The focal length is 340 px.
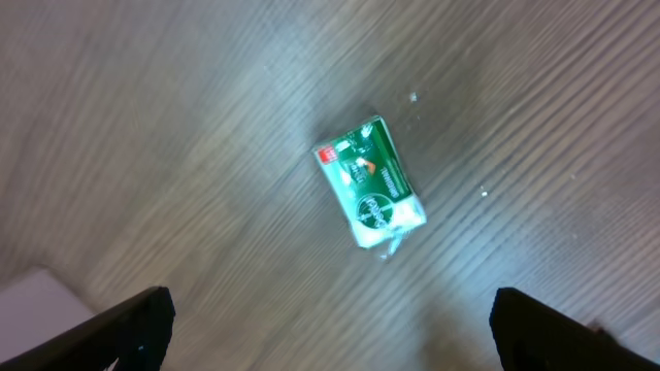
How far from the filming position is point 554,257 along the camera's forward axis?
0.283 m

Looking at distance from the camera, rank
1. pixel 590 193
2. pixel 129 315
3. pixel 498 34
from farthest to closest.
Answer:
pixel 590 193
pixel 498 34
pixel 129 315

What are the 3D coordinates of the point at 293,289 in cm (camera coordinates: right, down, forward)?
(-3.1, 9.6, 30.7)

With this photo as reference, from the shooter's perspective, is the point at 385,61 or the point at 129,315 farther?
the point at 385,61

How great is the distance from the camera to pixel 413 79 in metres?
0.255

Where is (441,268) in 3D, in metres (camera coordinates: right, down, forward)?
(0.100, 0.074, 0.292)

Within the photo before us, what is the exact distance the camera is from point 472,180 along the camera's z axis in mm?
271

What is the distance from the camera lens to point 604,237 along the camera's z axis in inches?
10.85

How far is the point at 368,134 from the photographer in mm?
242

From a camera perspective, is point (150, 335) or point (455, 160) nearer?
point (150, 335)

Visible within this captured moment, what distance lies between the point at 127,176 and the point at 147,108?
0.064m

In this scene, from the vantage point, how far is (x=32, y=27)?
0.263 m

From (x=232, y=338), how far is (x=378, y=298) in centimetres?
14.9

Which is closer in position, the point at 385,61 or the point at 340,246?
the point at 385,61

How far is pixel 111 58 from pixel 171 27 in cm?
5.7

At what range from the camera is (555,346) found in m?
0.068

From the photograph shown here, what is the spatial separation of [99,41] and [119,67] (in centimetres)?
2.4

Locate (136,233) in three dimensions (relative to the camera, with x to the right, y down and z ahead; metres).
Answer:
(-0.174, 0.045, 0.303)

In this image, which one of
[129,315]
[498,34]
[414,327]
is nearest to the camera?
[129,315]

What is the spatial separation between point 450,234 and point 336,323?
133 millimetres

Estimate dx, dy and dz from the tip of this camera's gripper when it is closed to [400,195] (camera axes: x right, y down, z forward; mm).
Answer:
(55, -26, 154)

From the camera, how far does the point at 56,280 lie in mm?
318

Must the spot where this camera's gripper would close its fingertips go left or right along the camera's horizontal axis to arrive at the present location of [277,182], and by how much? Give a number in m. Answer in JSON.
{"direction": "left", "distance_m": 0.041}

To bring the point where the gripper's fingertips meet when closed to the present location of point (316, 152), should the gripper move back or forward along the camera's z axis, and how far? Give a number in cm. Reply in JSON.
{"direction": "forward", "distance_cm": 15.6}

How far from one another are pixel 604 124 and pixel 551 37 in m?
0.079

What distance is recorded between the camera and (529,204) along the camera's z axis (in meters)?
0.273

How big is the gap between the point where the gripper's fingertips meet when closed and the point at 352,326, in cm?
24.0
